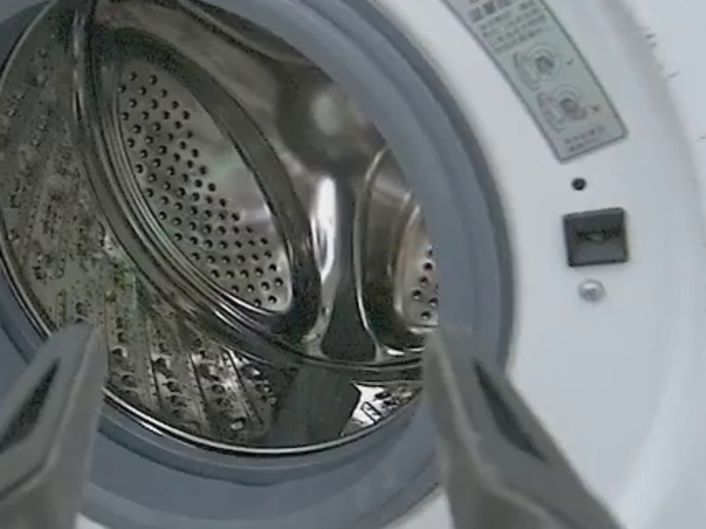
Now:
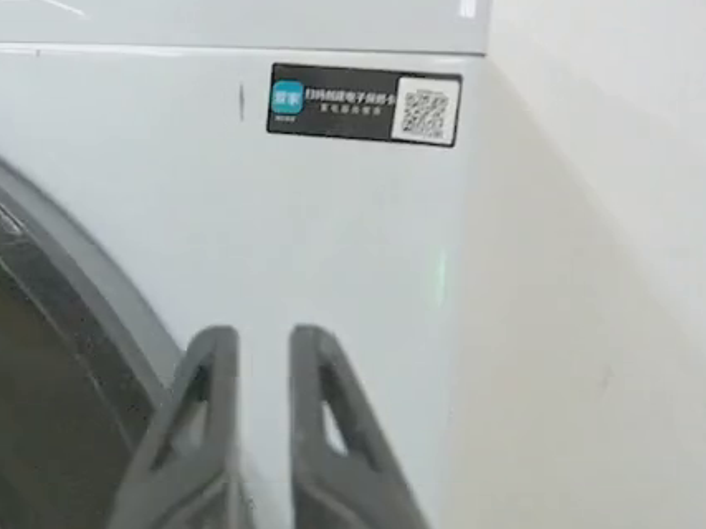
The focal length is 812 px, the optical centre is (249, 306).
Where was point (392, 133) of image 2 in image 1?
out of view
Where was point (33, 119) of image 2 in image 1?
out of view
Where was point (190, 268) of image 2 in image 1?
out of view
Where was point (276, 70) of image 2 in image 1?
out of view
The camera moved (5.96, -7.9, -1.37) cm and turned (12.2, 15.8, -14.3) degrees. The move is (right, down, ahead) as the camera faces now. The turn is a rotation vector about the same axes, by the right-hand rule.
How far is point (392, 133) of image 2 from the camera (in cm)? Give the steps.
Same point in image 1: out of view, so can't triangulate
Depth by eye ≈ 28.1 cm
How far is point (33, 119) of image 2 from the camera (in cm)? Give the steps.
Same point in image 1: out of view, so can't triangulate
Depth by eye ≈ 30.4 cm
